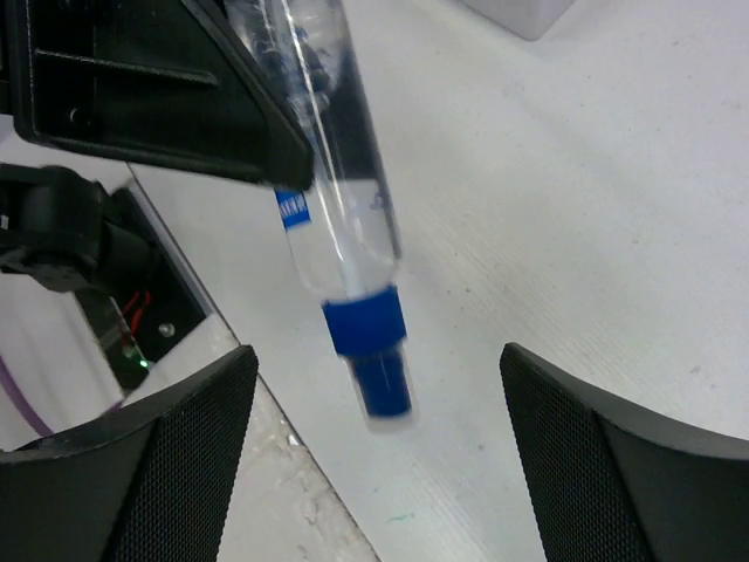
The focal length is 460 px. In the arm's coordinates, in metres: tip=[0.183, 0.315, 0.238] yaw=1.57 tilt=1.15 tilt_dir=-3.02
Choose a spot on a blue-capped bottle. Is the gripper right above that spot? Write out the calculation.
Blue-capped bottle: at (339, 225)
Going straight down, the gripper lands at: (379, 343)
Error right in the picture ≈ 0.001 m
Error up in the picture ≈ 0.025 m
Picture right, in the arm's axes = (cos(yaw), sin(yaw)) = (cos(1.57), sin(1.57)) = (0.001, 1.000)
Picture up, in the arm's axes = (-sin(yaw), cos(yaw)) = (-1.000, 0.001)
Move = error right × picture right + error up × picture up = 0.001 × (0.001, 1.000) + 0.025 × (-1.000, 0.001) = (-0.025, 0.001) m
Target = tip + move = (0.183, 0.315) + (-0.025, 0.001) = (0.158, 0.316) m
Distance to move = √((-0.025)² + 0.001²) = 0.025 m
Lined up (within 0.02 m)? 0.025 ≥ 0.02, so no
